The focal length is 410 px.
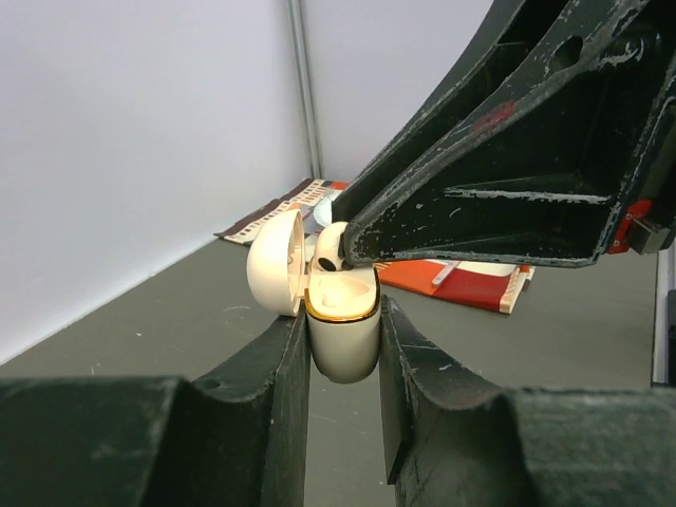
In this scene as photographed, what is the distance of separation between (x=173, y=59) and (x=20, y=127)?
26.0cm

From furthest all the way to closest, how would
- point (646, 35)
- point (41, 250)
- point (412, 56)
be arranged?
point (412, 56) > point (41, 250) > point (646, 35)

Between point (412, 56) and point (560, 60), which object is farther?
point (412, 56)

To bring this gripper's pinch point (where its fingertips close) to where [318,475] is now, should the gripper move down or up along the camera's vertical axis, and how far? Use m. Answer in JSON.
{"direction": "down", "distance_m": 0.184}

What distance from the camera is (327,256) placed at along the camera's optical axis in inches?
5.19

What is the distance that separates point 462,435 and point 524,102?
0.291 ft

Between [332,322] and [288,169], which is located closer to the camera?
[332,322]

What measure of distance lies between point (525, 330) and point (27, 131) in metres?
0.69

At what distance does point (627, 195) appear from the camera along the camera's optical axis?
0.12 metres

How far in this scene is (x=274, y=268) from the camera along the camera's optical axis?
114mm

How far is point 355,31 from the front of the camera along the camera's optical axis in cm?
83.2

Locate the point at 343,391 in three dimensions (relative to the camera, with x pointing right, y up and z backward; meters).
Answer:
(0.000, -0.152, -0.457)

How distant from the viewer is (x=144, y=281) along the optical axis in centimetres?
69.2

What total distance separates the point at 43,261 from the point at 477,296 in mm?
617

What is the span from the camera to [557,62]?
0.10 metres

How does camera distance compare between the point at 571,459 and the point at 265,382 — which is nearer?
the point at 571,459

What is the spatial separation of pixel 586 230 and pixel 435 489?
10.2 centimetres

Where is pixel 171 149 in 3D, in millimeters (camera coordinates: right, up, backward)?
(-300, 183, -717)

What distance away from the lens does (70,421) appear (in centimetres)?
3.2

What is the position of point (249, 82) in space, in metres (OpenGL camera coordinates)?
(-0.189, 0.346, -0.830)

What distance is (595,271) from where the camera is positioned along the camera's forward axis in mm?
602

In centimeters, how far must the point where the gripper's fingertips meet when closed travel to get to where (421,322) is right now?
41.3

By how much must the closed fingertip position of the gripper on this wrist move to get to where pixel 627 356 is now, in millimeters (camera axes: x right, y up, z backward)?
(321, -97, -312)

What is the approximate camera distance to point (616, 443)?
3.0 centimetres

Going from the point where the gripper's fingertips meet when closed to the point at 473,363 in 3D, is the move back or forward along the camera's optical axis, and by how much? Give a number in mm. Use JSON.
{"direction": "forward", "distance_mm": 326}

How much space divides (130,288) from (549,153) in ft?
2.29

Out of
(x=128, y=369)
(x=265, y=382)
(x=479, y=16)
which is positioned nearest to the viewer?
(x=265, y=382)
